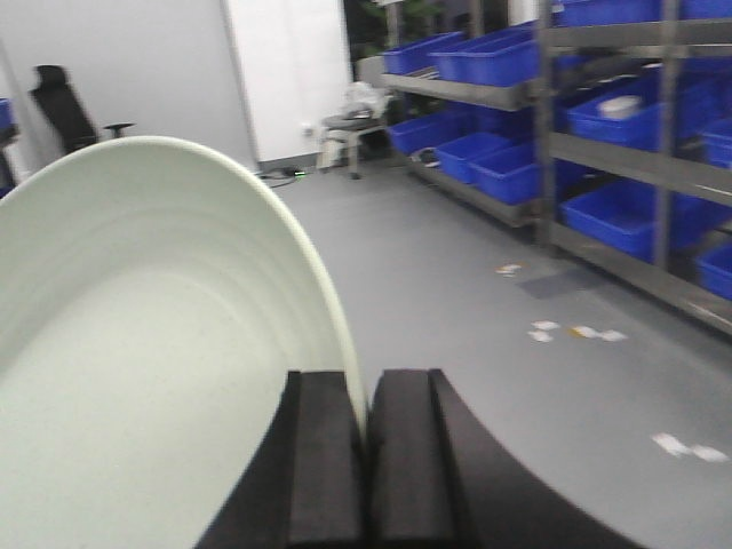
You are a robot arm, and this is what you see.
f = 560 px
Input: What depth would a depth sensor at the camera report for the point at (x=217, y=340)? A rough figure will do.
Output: 7in
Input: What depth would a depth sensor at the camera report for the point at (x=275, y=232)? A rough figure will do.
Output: 6in
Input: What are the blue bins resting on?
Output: Grey shelves
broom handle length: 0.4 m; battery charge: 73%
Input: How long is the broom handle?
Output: The broom handle is 0.4 m long.
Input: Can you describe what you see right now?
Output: A pale, round dish fills the left foreground next to dark gripper fingers, with a grey floor, shelves of blue bins and a black office chair in the blurry background.
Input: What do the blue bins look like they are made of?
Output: They look like they are made of plastic.
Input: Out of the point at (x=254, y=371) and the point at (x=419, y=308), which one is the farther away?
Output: The point at (x=419, y=308)
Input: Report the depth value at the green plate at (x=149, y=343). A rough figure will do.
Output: 7in
